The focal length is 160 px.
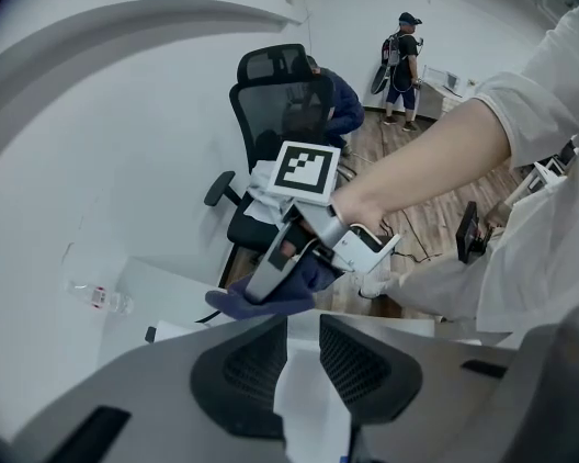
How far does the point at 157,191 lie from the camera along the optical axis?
617mm

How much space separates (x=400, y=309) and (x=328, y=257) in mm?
1097

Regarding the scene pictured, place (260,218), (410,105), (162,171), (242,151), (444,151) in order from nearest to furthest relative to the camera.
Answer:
(444,151), (162,171), (260,218), (242,151), (410,105)

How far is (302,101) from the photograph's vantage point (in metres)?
0.688

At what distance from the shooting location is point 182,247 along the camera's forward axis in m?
0.788

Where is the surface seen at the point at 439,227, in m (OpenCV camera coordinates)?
(1.319, -0.046, 1.138)

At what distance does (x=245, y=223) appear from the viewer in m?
0.908

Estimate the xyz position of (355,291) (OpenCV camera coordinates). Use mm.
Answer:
(445, 405, 1020)

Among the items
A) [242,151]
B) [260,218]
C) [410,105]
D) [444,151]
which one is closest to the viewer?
[444,151]

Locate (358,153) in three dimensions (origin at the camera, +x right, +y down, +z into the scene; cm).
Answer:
(82.4, -97.4, 182.6)

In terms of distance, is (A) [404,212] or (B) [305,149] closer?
(B) [305,149]

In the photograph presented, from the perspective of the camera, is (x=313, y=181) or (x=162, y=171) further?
(x=162, y=171)

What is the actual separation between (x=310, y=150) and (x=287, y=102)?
2.536ft

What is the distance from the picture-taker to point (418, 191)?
0.153 metres

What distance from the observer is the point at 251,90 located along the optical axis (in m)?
0.688

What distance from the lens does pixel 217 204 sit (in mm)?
1030

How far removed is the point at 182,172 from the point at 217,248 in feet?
1.763

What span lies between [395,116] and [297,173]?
3522 mm

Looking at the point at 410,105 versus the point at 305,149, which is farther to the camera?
the point at 410,105

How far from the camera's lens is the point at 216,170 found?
0.966m

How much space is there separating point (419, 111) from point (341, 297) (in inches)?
134.65

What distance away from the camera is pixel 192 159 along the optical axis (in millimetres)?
776

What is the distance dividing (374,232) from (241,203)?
0.907 metres
